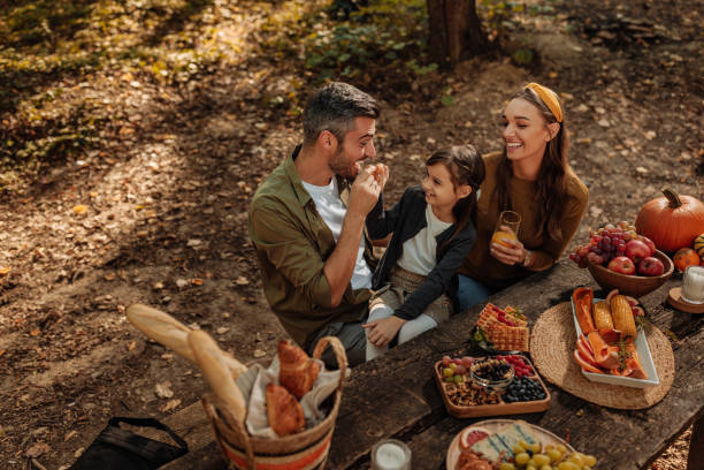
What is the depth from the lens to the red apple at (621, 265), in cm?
265.4
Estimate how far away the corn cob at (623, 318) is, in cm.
253.7
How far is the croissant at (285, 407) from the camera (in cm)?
161.6
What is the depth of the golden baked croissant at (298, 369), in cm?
170.6
